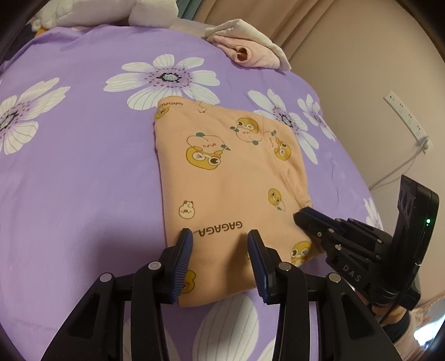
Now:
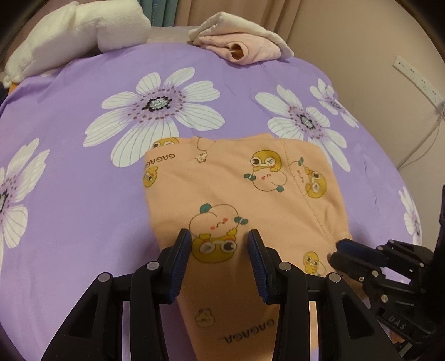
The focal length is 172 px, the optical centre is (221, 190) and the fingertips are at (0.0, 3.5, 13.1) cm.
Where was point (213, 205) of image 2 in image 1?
[206, 134]
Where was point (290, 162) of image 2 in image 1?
[265, 130]
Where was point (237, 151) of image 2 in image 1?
[228, 114]
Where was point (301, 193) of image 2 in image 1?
[271, 152]
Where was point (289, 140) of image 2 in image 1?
[267, 118]
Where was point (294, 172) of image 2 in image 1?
[267, 138]
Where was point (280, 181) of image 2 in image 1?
[256, 138]
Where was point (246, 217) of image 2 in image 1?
[229, 147]
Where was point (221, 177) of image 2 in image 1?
[214, 124]
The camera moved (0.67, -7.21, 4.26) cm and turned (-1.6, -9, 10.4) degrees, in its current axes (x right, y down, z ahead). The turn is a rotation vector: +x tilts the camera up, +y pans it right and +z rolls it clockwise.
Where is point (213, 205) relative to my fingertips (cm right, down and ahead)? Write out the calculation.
Match in image 1: (206, 134)
Lens distortion: small
Without the rotation = (206, 134) rotated by (1.6, 9, -10.4) degrees = (223, 130)
Disparity in y = 130 − 205 = -75 px
Pixels from centre = 130 − 190 = -60 px
Depth = (focal length × move down − pixels from centre × move ahead) / disparity = (172 × (-7.21) − (-60) × 4.26) / (-75) = (-1240.12 − (-255.6)) / (-75) = -984.52 / (-75) = 13.1 cm
Right of the camera = (x − centre x) × depth / focal length = (213 − 221) × 13.1 / 172 = -0.6 cm
Down from the camera = (y − centre y) × depth / focal length = (205 − 190) × 13.1 / 172 = 1.1 cm
From the fingertips = (right, down, depth) − fingertips = (-0.6, 1.1, 13.1) − (0.0, 3.5, 13.1) = (-0.6, -2.4, 0.0) cm
Between the fingers? no
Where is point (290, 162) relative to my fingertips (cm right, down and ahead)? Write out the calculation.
Match in image 1: (265, 130)
Lens distortion: too large to triangulate
Depth ≈ 16.8 cm
Right of the camera ≈ 7.2 cm
Down from the camera ≈ -3.0 cm
From the fingertips = (right, down, depth) − fingertips = (7.2, -3.0, 16.8) − (0.0, 3.5, 13.1) = (7.2, -6.5, 3.7) cm
Between the fingers? no
